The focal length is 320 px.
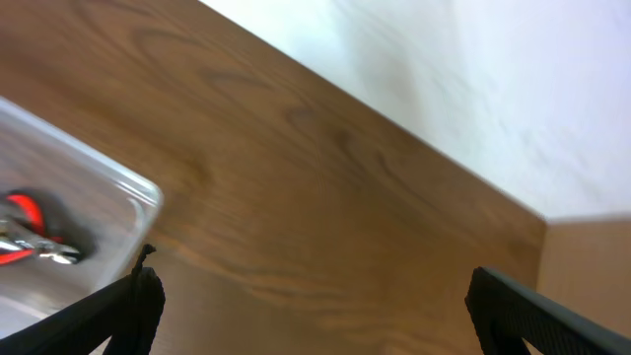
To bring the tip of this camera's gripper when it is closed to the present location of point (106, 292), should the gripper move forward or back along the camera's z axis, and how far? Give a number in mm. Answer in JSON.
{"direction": "back", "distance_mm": 21}

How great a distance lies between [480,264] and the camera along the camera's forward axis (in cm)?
56.1

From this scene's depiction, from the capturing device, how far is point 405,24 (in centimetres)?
38.2

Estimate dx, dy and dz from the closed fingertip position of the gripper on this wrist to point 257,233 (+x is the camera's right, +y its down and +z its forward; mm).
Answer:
(-76, 45, 354)

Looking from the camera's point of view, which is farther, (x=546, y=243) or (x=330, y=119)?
(x=546, y=243)

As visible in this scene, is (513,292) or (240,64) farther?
(240,64)

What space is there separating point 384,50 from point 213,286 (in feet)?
1.27

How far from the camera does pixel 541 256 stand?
613 millimetres

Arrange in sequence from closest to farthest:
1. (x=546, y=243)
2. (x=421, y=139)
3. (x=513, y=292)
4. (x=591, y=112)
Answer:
1. (x=513, y=292)
2. (x=591, y=112)
3. (x=421, y=139)
4. (x=546, y=243)

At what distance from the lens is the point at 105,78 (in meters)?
0.43

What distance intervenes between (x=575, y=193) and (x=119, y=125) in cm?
71.6

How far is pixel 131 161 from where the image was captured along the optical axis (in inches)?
16.42

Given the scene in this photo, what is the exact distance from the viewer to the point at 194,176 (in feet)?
1.44

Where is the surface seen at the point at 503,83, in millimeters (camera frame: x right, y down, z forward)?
(242, -118, 403)

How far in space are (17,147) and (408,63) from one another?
0.50 m

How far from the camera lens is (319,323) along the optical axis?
1.467 ft

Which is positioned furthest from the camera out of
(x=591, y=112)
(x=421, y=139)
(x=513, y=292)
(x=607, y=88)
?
(x=421, y=139)

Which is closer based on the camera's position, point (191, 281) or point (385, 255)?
point (191, 281)

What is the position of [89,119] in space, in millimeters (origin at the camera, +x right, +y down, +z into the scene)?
(-290, -73, 411)

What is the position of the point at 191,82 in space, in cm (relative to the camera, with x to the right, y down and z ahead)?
(-17.7, -13.7, 46.7)

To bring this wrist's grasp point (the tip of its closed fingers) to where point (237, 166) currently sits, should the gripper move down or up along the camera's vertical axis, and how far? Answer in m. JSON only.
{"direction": "up", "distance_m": 0.049}

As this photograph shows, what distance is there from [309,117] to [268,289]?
0.27 meters

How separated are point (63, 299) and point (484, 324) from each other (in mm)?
440

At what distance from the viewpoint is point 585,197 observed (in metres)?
0.54

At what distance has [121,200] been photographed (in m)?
0.40

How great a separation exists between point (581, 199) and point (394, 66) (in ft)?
1.32

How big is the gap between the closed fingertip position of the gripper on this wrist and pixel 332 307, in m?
0.40
